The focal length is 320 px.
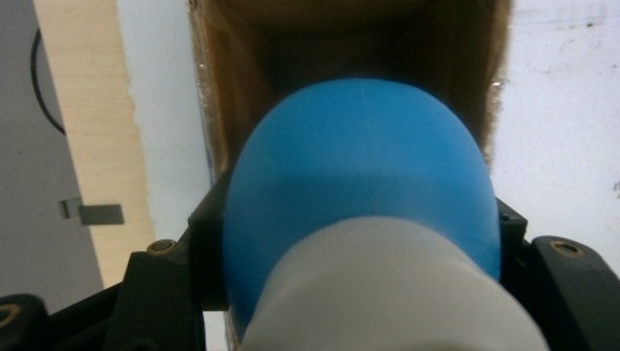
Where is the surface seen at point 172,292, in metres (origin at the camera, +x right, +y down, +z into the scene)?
(-0.029, 0.025, 0.068)

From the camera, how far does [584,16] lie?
0.243 metres

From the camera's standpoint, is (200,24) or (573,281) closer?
(573,281)

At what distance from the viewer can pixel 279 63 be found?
10.16 inches

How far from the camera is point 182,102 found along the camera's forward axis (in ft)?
0.921

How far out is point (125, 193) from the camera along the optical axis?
1.033 feet

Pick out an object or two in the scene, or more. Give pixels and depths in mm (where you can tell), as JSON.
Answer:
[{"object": "blue bottle", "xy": [359, 182], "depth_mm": 75}, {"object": "white cap", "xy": [388, 292]}]

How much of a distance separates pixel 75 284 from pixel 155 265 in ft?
4.454

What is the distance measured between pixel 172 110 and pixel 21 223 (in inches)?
46.24

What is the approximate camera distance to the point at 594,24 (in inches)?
9.58

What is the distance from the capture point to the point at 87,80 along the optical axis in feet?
0.947

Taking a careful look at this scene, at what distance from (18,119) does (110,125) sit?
0.994 m

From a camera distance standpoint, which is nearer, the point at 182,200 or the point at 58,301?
the point at 182,200

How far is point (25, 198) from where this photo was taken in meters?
1.043

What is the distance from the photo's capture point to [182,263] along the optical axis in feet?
0.249

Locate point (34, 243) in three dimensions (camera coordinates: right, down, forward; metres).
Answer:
(-0.942, 0.231, 1.082)

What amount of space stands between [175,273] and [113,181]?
0.952ft

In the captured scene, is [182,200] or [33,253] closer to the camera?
[182,200]
